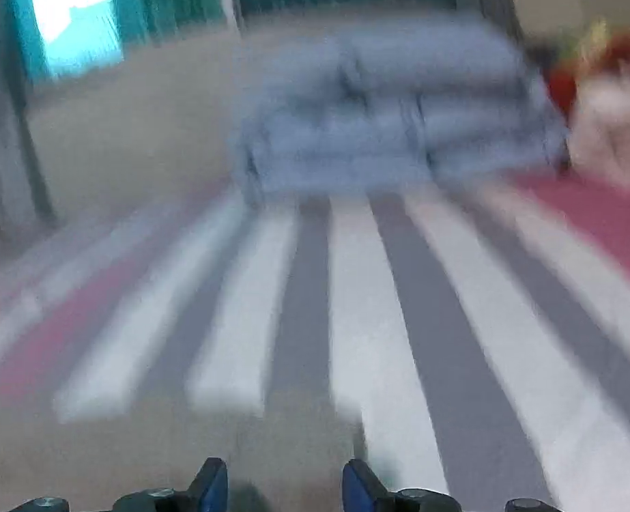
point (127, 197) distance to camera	65.3 inches
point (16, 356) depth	16.7 inches
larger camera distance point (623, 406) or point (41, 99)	Point (41, 99)
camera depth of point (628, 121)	25.7 inches
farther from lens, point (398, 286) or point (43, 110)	Point (43, 110)
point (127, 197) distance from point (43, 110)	18.3 inches
